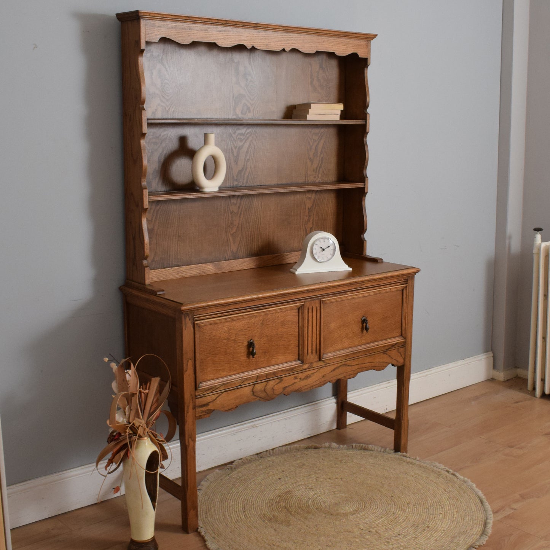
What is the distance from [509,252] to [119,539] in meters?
2.79

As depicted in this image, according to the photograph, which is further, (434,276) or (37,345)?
(434,276)

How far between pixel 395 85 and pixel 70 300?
6.43 ft

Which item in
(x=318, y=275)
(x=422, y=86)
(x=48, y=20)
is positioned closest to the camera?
(x=48, y=20)

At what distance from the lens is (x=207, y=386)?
2.46 metres

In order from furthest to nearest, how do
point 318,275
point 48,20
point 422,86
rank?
point 422,86 > point 318,275 > point 48,20

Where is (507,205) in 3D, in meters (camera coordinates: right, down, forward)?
(1.38, -0.41, 4.00)

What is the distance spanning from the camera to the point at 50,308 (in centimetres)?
253

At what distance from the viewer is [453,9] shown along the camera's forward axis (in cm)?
363

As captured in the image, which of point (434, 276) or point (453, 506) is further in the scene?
point (434, 276)

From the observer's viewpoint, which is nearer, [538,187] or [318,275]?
[318,275]

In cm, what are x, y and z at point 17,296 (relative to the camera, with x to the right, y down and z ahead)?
(-93, 8, 245)

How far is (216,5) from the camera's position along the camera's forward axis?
2.76m

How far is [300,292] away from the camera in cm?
264

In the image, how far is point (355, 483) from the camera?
9.33ft

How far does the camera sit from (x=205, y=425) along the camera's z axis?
3.00 m

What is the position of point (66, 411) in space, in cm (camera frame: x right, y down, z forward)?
(-81, 53, 262)

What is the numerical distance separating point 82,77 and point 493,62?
2.47 meters

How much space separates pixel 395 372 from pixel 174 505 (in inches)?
60.2

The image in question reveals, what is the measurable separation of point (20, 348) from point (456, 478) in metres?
1.87

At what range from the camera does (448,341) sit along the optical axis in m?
3.98

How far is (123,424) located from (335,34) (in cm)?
185

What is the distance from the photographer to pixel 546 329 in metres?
3.83
